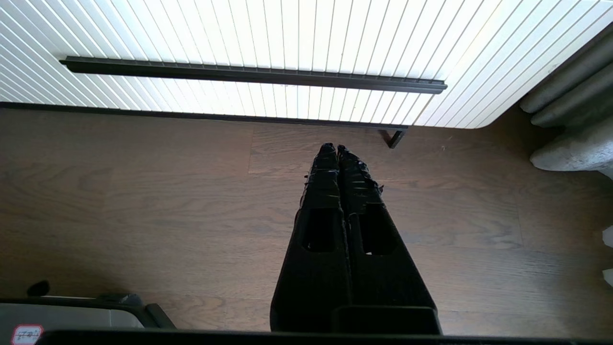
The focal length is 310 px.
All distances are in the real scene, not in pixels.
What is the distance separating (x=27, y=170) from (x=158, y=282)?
0.414 meters

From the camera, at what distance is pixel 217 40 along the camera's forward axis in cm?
43.1

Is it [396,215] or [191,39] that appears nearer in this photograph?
[191,39]

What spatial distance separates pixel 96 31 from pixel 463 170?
2.497 feet

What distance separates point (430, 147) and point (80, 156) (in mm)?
833

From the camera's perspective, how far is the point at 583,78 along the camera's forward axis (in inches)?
26.43

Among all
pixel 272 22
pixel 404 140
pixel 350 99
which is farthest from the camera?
pixel 404 140

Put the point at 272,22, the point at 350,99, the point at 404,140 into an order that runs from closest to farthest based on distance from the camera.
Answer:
the point at 272,22 < the point at 350,99 < the point at 404,140

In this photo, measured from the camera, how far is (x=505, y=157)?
2.454ft

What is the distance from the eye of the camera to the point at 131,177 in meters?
0.698

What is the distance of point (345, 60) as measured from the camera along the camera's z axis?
45.6 centimetres

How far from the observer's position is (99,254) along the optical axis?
636 millimetres

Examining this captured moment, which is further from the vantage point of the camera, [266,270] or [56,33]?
[266,270]

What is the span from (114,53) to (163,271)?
0.420m

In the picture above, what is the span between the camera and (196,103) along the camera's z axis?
0.593 m

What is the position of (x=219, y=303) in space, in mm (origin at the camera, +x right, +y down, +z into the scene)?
(-178, 260, 613)

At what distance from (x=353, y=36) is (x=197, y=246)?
50.9 centimetres

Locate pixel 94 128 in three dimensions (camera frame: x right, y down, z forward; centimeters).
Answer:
(-51.8, -11.0, 73.7)

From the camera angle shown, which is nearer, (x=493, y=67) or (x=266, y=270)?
(x=493, y=67)

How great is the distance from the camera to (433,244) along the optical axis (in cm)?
66.7

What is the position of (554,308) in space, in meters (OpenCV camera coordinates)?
(0.507, 0.277, 0.621)

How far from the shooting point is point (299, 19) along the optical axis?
39.2cm

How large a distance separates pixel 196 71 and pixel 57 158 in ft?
1.577
